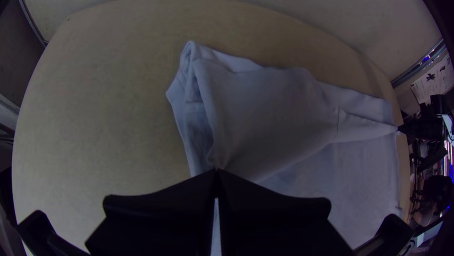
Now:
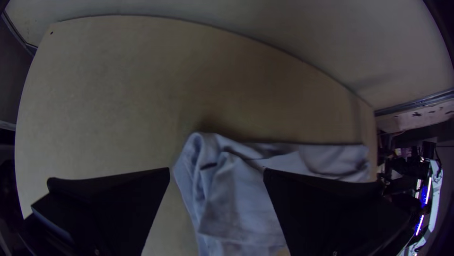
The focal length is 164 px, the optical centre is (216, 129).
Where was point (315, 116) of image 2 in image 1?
[323, 59]
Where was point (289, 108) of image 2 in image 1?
[290, 47]
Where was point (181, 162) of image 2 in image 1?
[175, 80]
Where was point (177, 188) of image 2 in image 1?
[170, 107]
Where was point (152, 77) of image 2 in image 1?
[151, 25]
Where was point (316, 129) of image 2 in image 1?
[327, 70]
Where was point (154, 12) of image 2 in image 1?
out of view
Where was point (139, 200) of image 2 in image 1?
on the gripper
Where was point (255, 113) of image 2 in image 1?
[253, 45]
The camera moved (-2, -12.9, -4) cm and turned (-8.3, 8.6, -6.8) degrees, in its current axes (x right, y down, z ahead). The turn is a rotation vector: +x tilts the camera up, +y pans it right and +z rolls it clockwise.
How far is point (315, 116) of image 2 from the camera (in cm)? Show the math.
Same point in image 1: (323, 59)
Lens distortion: too large to triangulate
Depth ≈ 31.1 cm
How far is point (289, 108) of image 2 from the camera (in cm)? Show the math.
Same point in image 1: (290, 47)
Lens distortion: too large to triangulate
Depth ≈ 28.1 cm
